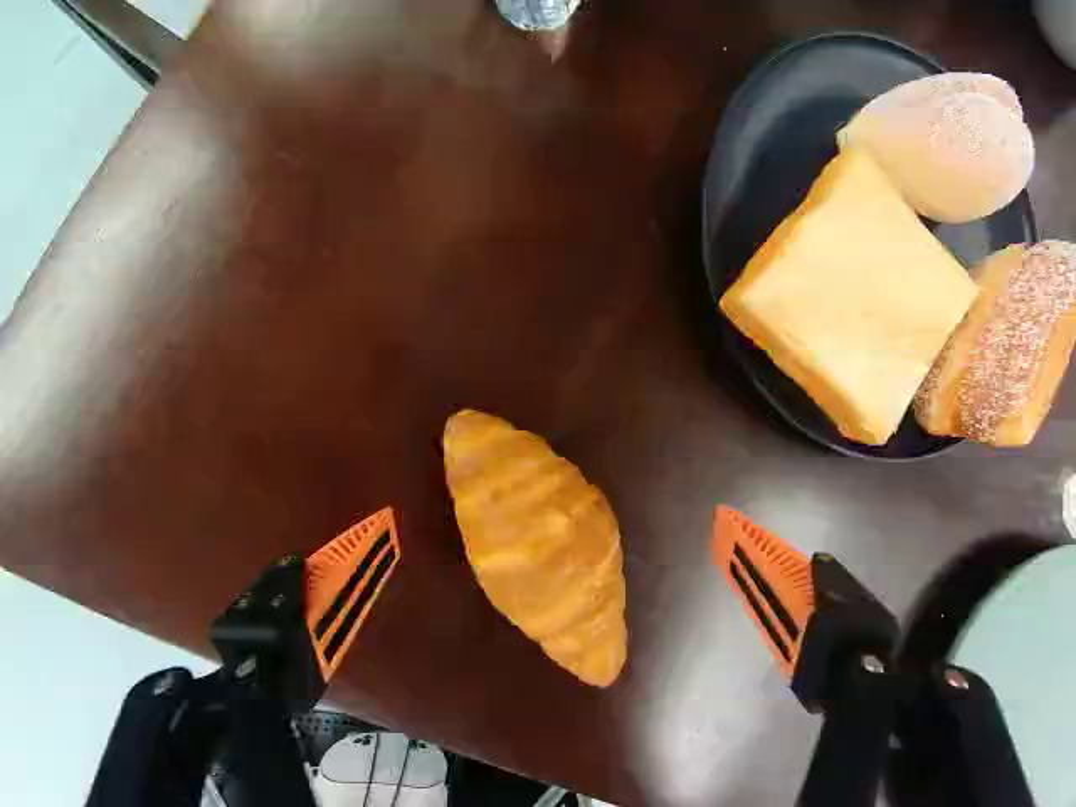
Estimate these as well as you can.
(1) What's the minimum gripper opening that fits around the golden croissant at (540,530) in inches?
Solution: Close to 2.6 in.
(2) In terms of depth, which comes first from the camera: the bread slice at (853,298) or the golden croissant at (540,530)?
Solution: Looks like the golden croissant.
(3) Where along the depth axis is the black plate at (782,118), counting from the camera in inches?
Solution: 8.9 in from the camera.
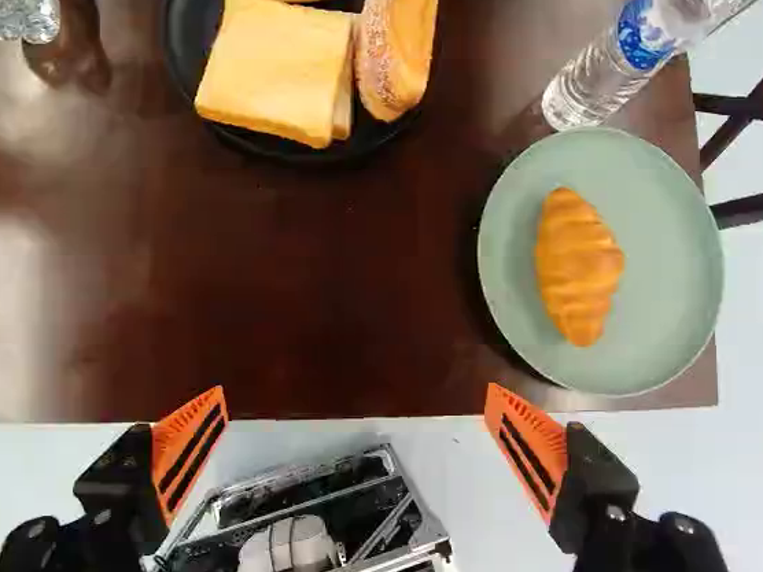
(4) Where along the depth axis is the croissant at (578,255), counting from the camera in inches?
Solution: 11.0 in from the camera.
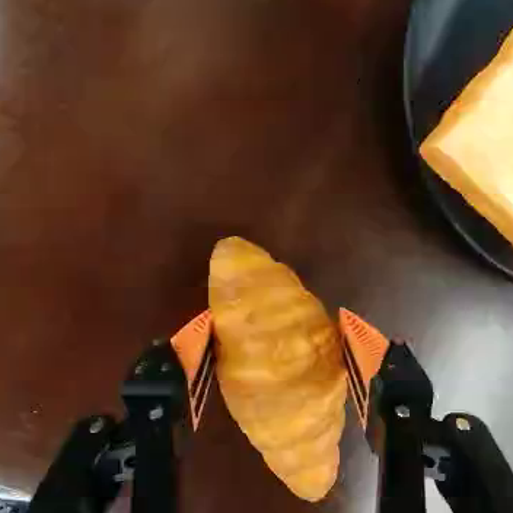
(5) Where along the depth axis is the golden croissant at (282,372), counting from the camera in inches?
Solution: 6.2 in from the camera.
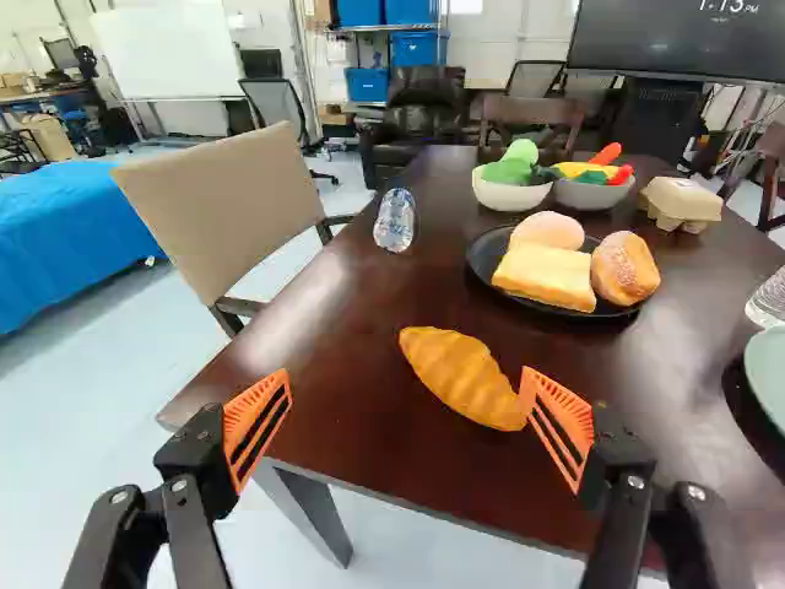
(6) Where along the depth axis is the bottle at (394,227), counting from the camera in inches?
Solution: 18.4 in from the camera.
